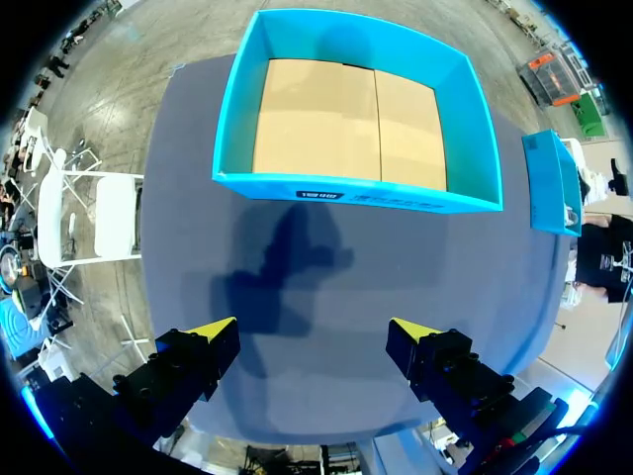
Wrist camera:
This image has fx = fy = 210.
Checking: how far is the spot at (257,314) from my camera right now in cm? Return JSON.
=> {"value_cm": 33.5}
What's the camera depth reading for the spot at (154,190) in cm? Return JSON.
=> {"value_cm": 30.1}
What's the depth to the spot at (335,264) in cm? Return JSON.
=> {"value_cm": 33.7}
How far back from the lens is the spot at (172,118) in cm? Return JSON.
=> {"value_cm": 28.9}
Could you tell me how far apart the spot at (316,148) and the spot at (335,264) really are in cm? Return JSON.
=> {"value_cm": 19.1}
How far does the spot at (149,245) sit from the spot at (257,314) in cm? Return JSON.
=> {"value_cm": 24.8}
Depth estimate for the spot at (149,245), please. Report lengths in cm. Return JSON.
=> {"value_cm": 30.9}
